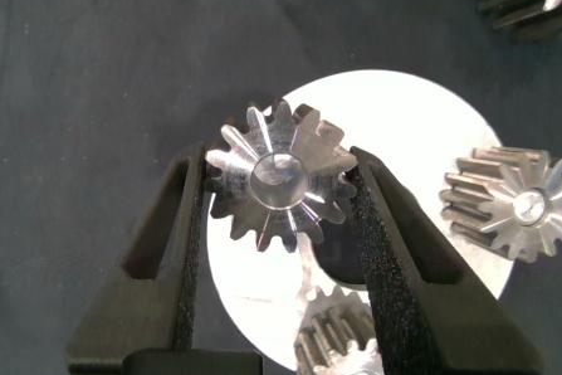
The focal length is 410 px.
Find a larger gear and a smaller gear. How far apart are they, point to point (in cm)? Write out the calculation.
Larger gear: pixel (279, 184), depth ~ 11.2 cm
Smaller gear: pixel (511, 198), depth ~ 15.1 cm
Gap in the image plane ~ 9.1 cm
Depth gap = 15.1 - 11.2 = 3.9 cm
Distance = sqrt(gap in the image plane**2 + depth gap**2) = sqrt(9.1**2 + 3.9**2) = 9.9 cm
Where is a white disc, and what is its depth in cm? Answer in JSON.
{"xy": [401, 118], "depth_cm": 17.4}
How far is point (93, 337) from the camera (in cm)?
6.6
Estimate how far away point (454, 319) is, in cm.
7.1
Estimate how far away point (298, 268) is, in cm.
17.9
